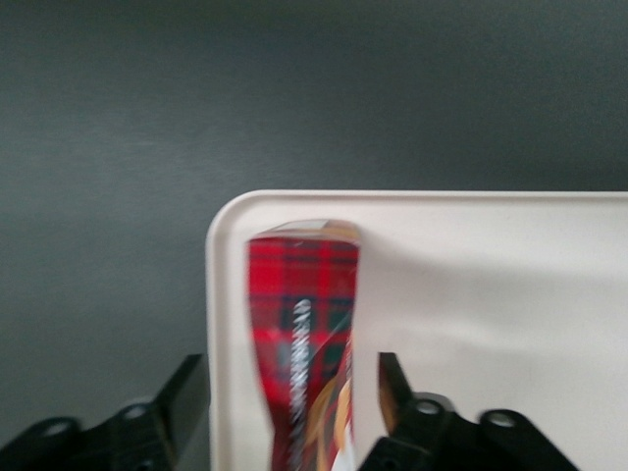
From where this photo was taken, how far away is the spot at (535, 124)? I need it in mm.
Seen from the camera, the spot at (535, 124) lies at a depth of 228mm.
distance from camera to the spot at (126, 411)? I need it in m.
The spot at (126, 411) sits 0.109m from the camera.
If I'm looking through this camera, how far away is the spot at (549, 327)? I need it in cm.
The depth of the spot at (549, 327) is 23.2cm.
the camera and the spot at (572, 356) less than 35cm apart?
yes
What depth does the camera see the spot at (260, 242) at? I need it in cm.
In this image, the depth of the spot at (260, 242) is roughly 13.2cm.
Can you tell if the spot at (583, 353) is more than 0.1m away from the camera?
yes
